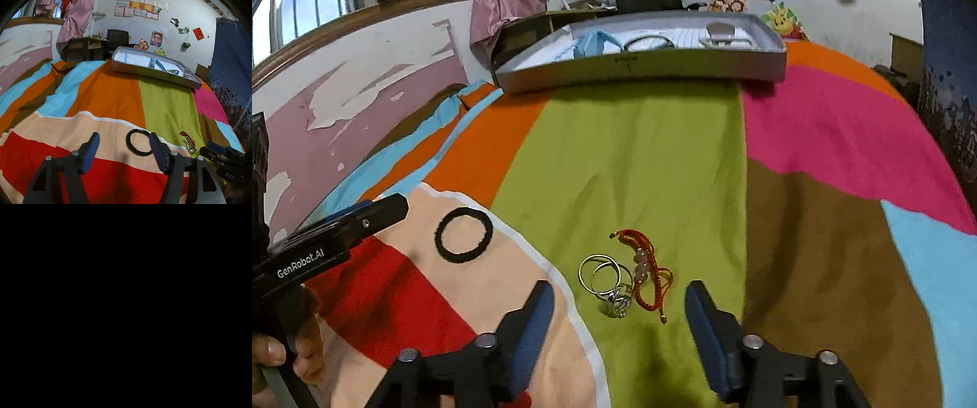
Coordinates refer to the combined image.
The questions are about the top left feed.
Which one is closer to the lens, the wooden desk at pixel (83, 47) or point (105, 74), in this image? point (105, 74)
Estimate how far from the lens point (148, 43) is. 169.8 centimeters
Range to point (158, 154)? 8.1 centimeters
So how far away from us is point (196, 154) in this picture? 17.1 centimeters
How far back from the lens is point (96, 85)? 24.2 centimeters
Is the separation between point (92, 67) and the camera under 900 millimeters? yep
